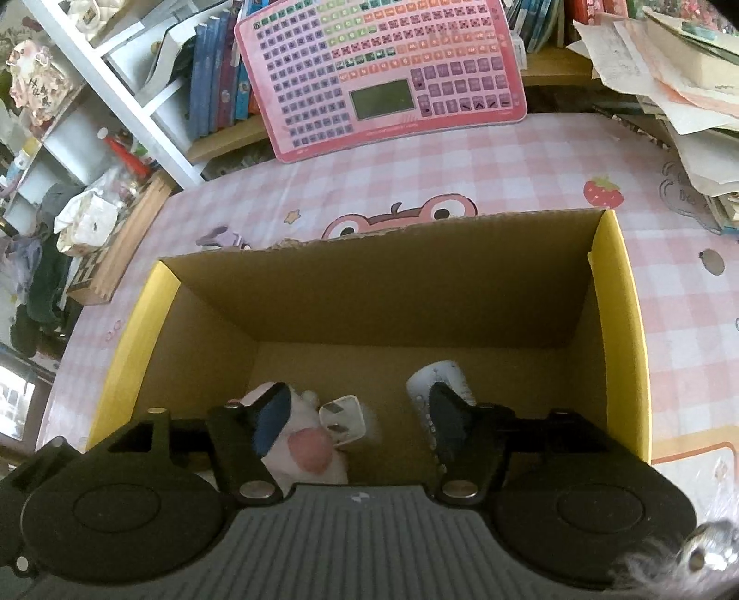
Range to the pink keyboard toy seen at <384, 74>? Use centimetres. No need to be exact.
32
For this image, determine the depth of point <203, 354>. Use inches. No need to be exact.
9
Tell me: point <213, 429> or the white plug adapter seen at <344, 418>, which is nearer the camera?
point <213, 429>
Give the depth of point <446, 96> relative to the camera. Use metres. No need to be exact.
0.32
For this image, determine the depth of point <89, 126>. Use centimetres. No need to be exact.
62
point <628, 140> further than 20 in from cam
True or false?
False
